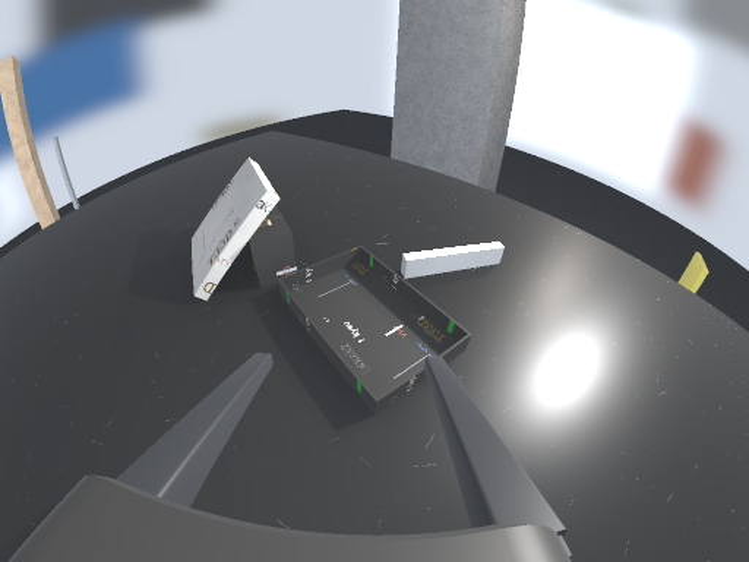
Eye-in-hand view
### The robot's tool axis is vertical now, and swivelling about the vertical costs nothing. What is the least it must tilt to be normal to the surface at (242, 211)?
43 deg

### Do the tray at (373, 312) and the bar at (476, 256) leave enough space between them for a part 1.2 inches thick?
No

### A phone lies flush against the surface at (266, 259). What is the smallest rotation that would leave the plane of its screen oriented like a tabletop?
90 deg

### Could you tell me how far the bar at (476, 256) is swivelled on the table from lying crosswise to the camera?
16 deg

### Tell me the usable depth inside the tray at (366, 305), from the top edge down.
0.6 inches

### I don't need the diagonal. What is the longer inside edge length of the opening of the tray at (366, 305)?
5.1 inches

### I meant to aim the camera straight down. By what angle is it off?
50 deg

